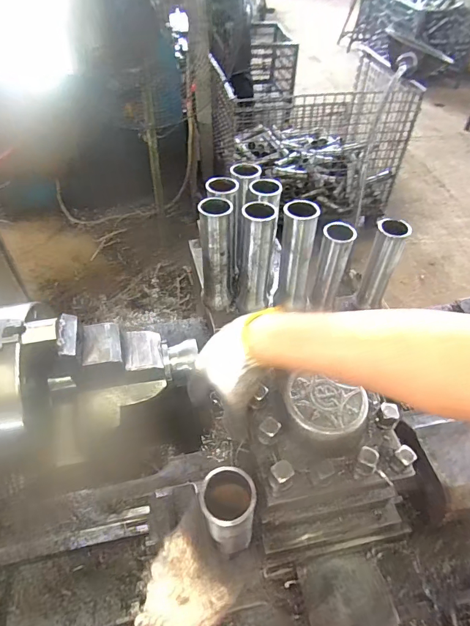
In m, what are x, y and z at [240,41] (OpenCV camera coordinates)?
(0.035, -1.632, 2.377)

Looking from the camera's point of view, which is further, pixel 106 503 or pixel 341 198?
pixel 341 198

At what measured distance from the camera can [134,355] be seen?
0.487 meters

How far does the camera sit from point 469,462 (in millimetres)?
475

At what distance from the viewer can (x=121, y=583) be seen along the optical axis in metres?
0.551

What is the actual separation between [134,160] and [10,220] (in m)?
0.779

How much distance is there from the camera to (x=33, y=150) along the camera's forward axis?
2.138 metres

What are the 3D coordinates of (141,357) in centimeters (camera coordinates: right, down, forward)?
(-11.5, 5.5, 48.6)

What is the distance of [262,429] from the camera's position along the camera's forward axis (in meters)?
0.373

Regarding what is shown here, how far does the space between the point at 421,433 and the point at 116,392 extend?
38.0 centimetres

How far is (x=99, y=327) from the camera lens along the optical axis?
48.3 cm

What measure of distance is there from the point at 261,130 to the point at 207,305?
1742 millimetres

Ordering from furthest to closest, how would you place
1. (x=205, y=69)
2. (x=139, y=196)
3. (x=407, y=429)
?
(x=139, y=196), (x=205, y=69), (x=407, y=429)

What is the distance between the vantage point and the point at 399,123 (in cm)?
196.3

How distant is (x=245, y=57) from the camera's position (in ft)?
8.019

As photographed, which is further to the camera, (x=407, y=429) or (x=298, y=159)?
(x=298, y=159)

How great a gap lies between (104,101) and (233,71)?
84.2cm

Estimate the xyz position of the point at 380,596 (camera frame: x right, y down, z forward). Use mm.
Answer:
(166, 324, 450)

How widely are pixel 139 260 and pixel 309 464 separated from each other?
5.978 ft

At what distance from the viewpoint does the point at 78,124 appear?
215.3 cm

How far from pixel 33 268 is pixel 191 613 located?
6.889 feet

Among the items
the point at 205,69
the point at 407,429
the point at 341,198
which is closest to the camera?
the point at 407,429

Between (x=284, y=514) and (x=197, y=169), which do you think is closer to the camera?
(x=284, y=514)
